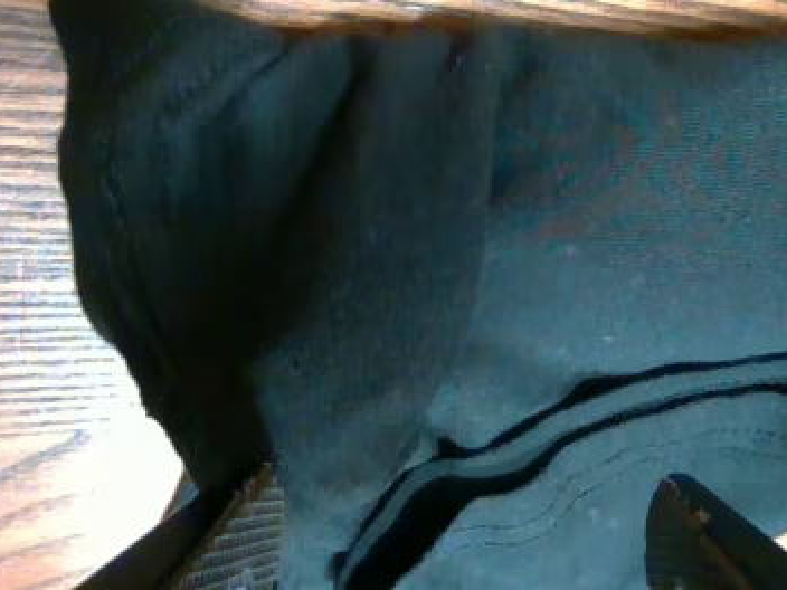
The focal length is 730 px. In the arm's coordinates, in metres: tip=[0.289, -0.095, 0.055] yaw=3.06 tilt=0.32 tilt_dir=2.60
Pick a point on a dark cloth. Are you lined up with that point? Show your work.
Dark cloth: pixel (524, 267)
Spot straight below the gripper: (406, 330)
Offset right in the image ≈ 0.024 m
Offset up in the image ≈ 0.001 m
Image right, in the arm's axes = (cos(yaw), sin(yaw)) = (cos(3.06), sin(3.06)) = (-0.997, 0.082)
Image up, in the arm's axes = (-sin(yaw), cos(yaw)) = (-0.082, -0.997)
Move = offset right × image right + offset up × image up = 0.024 × (-0.997, 0.082) + 0.001 × (-0.082, -0.997) = (-0.024, 0.001) m
Target = tip + move = (0.289, -0.095) + (-0.024, 0.001) = (0.265, -0.094) m
Distance to move = √((-0.024)² + 0.001²) = 0.024 m
Lined up (within 0.02 m)? 0.024 ≥ 0.02, so no
